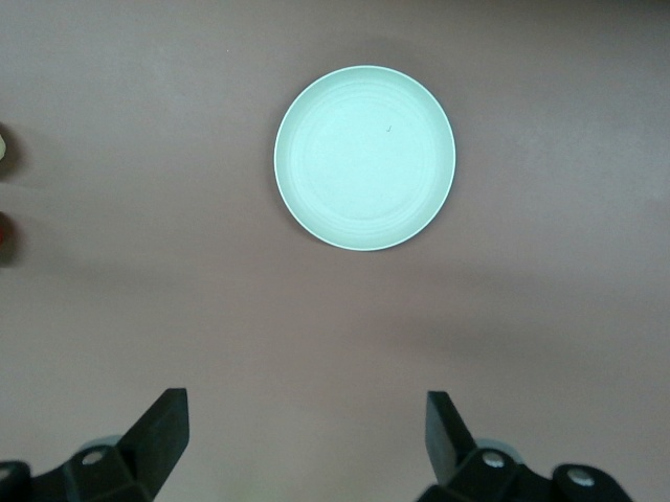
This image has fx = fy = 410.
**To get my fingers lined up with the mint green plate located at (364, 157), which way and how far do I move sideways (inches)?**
right: 1.9 in

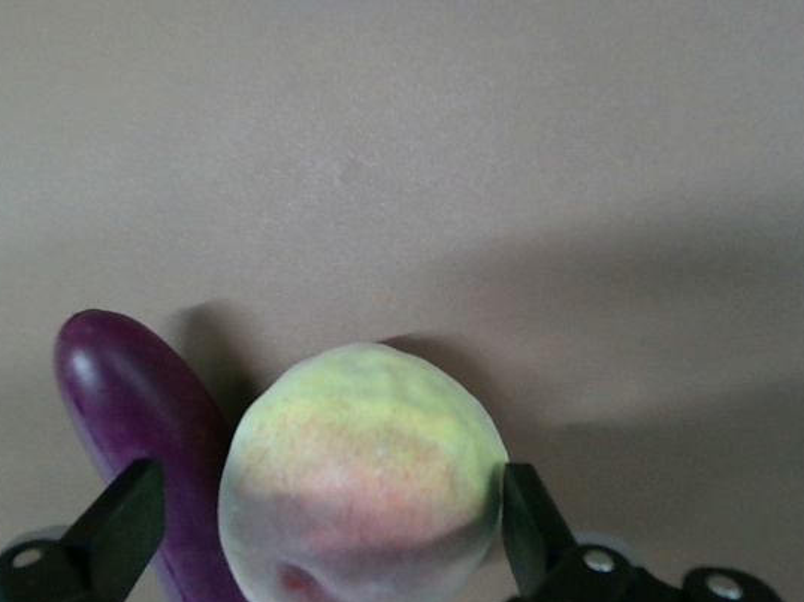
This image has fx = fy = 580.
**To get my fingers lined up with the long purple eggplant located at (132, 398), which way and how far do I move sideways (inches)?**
left: 2.3 in

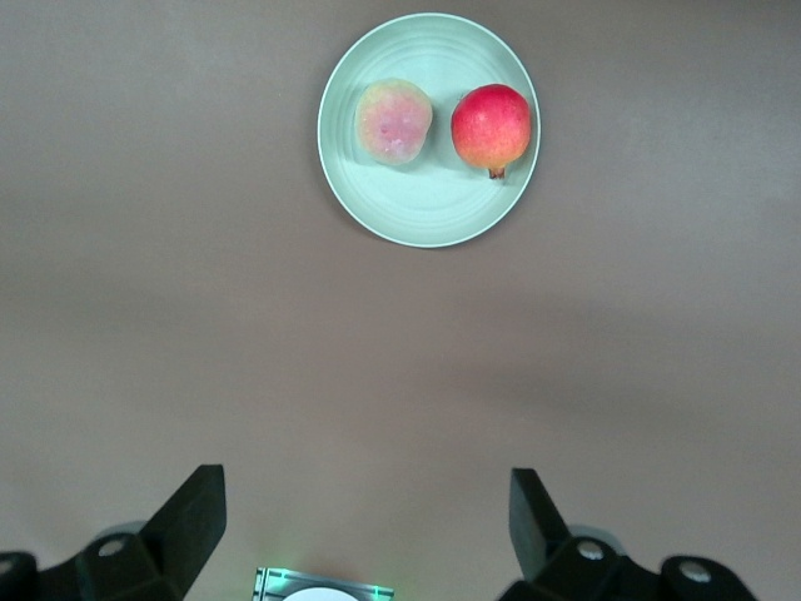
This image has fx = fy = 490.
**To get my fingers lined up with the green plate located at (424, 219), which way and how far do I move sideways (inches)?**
right: 1.5 in

